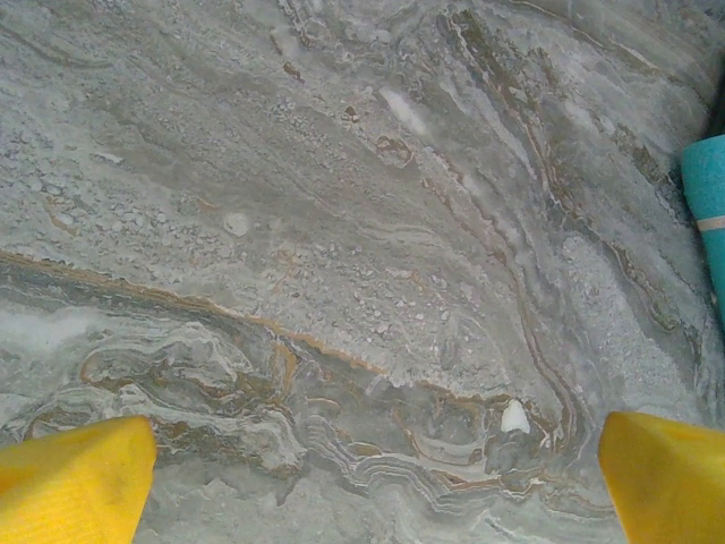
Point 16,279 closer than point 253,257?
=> Yes.
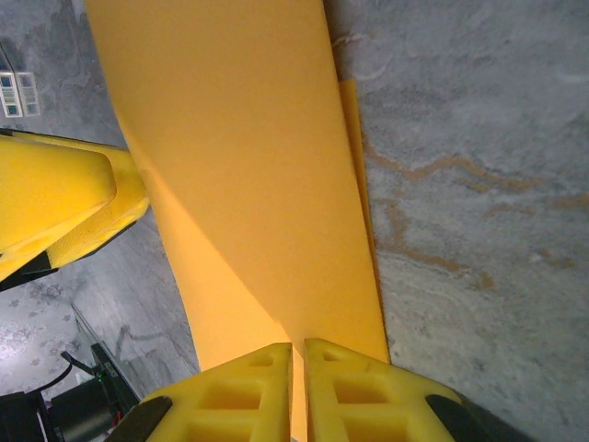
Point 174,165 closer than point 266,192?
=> No.
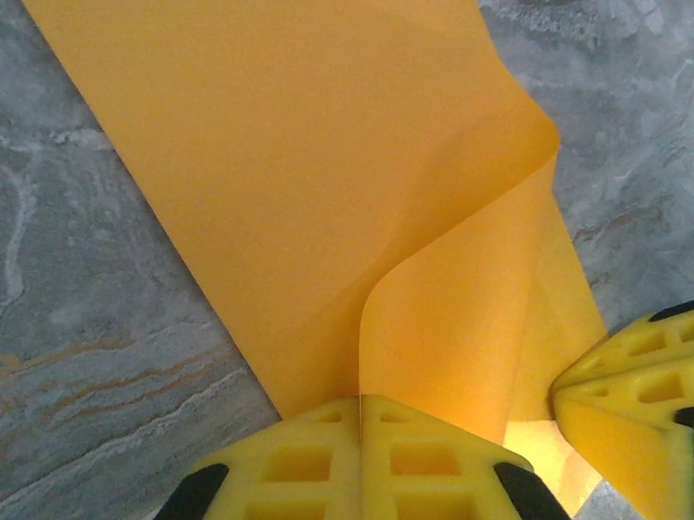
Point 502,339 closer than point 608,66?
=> Yes.
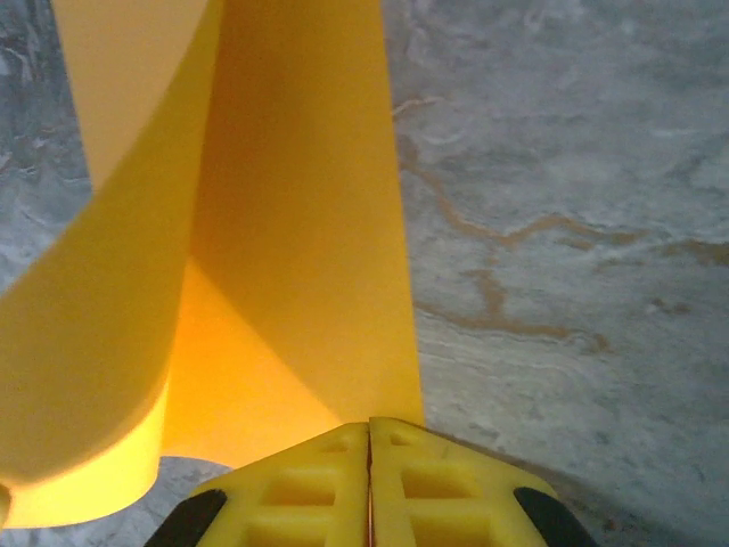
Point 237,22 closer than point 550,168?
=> No.
